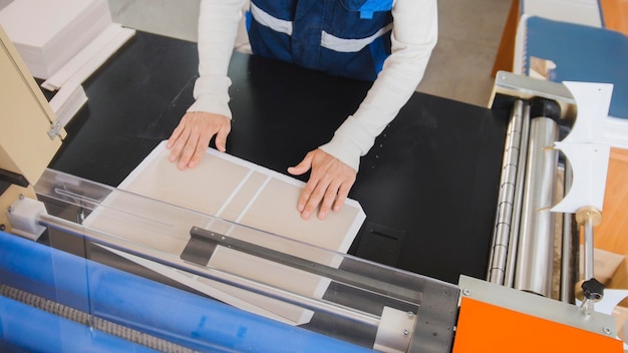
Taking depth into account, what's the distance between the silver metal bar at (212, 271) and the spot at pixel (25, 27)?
0.95 m

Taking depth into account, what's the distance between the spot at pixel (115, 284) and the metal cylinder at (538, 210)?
0.93 m

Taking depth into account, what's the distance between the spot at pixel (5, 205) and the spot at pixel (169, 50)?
0.91 m

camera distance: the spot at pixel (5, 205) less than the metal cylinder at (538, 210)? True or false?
True

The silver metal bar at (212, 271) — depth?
1.58 m

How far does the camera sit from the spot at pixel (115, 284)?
1.48 m

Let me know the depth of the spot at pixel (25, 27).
2.11 m

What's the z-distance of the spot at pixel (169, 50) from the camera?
2.33 m

